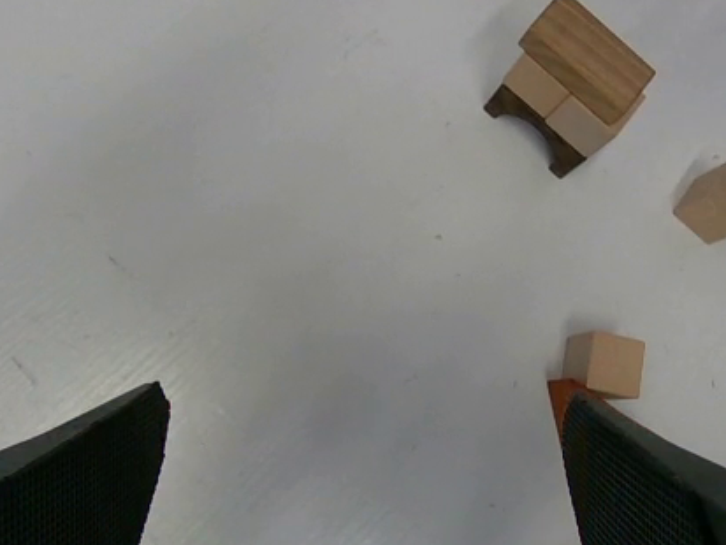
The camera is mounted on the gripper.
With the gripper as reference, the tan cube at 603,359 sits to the right.
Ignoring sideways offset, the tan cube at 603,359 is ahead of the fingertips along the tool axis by twelve centimetres.
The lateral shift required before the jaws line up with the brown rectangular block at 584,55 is nine centimetres right.
